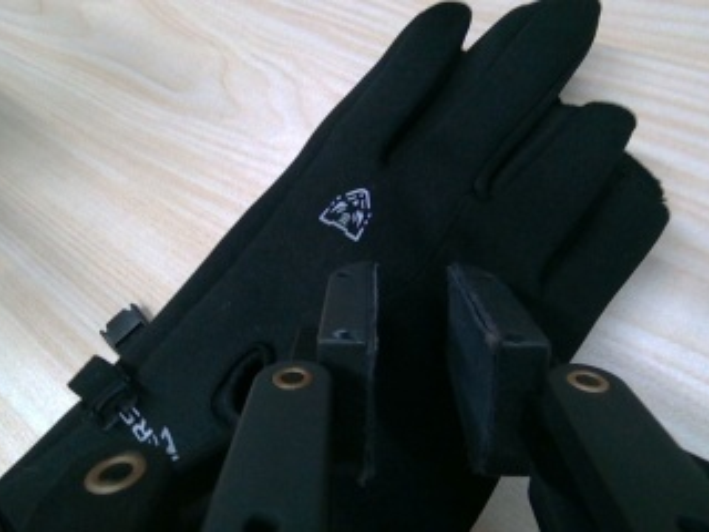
Input: Which is at less depth: the glove at 426,200 or the surface at 621,413?
Output: the surface at 621,413
Input: Range to the surface at 519,147, in mm?
Output: 122 millimetres
Input: Compute the depth difference, the surface at 568,129 minus the surface at 519,504. I need it in mm.
Output: 23 millimetres
Input: Depth estimate for the surface at 357,400, please. I need it in mm.
Output: 72 millimetres
